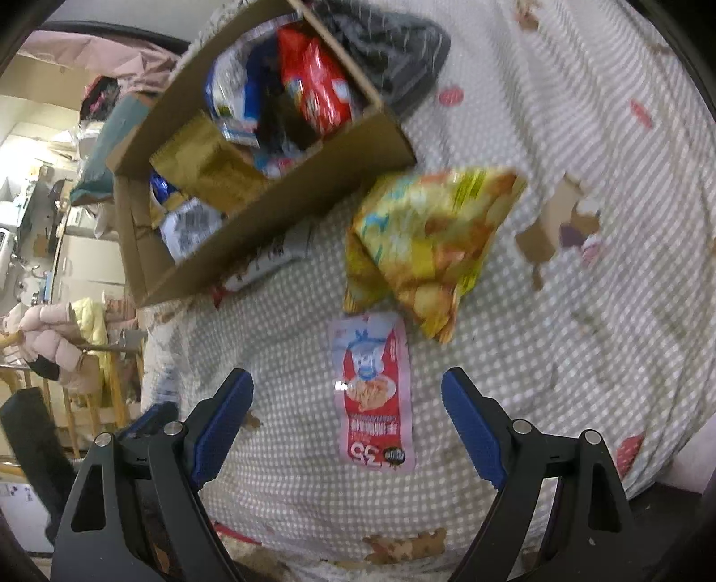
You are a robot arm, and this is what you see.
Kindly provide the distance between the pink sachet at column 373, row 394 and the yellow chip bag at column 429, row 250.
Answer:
Roughly 0.104 m.
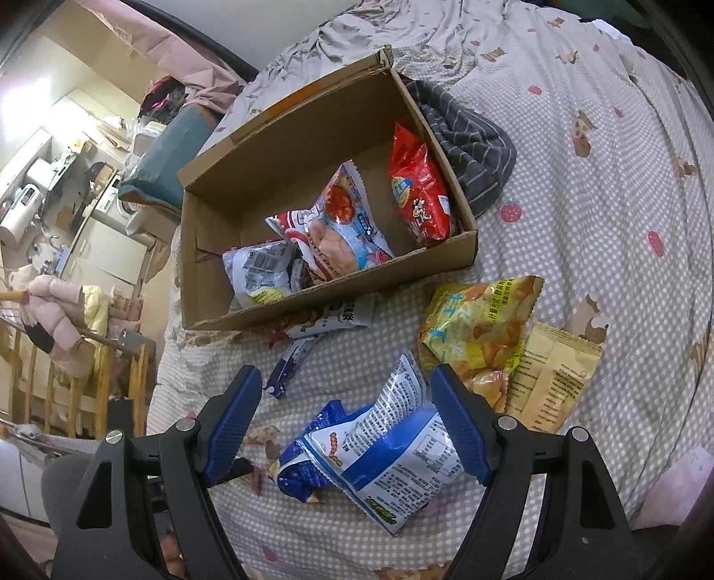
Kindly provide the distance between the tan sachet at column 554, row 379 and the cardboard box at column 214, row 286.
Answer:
Roughly 0.346 m.
